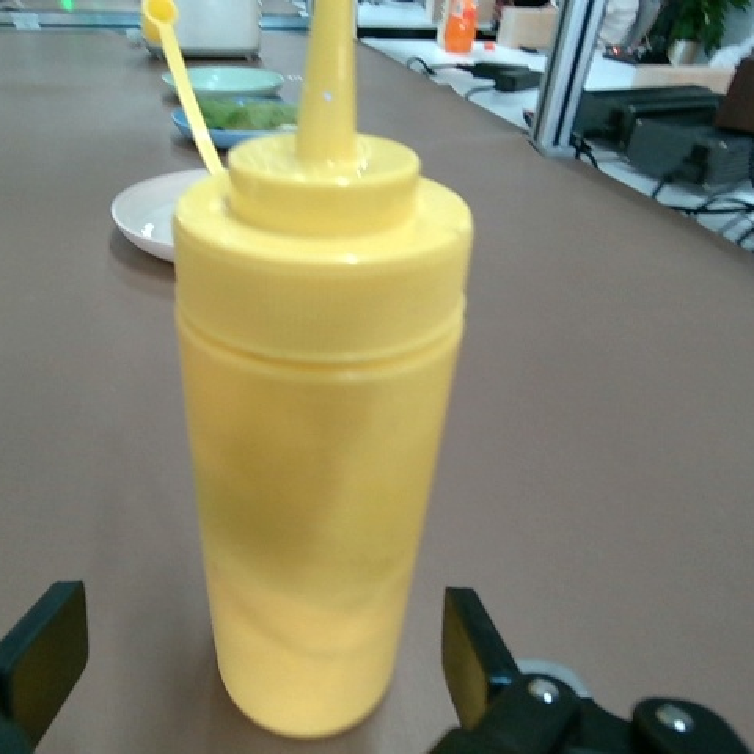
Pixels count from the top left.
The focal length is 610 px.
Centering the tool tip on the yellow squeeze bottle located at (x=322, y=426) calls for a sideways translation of 1.3 cm right.
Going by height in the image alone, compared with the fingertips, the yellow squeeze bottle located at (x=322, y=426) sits higher.
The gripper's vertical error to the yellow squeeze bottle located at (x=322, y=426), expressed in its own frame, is 5.6 cm up.
